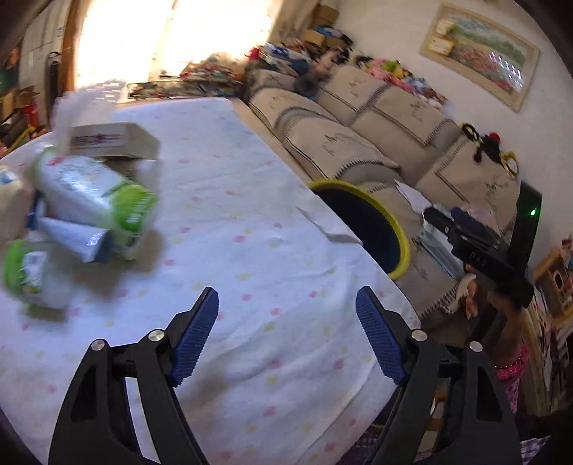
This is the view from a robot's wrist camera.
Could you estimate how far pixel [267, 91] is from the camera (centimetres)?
About 166.1 centimetres from the camera.

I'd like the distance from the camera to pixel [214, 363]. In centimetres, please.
About 12.9 centimetres.

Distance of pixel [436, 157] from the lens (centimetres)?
113.7 centimetres or so.

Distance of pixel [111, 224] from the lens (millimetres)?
Its depth is about 122 millimetres.

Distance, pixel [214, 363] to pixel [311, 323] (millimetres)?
Around 85 millimetres, point to point.

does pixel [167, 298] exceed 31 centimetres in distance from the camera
no

